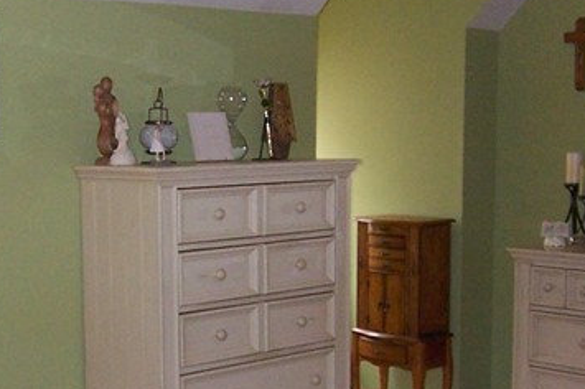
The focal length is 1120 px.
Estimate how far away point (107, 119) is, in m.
3.904
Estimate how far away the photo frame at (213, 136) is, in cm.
420.1
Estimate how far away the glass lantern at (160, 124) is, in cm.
405.0
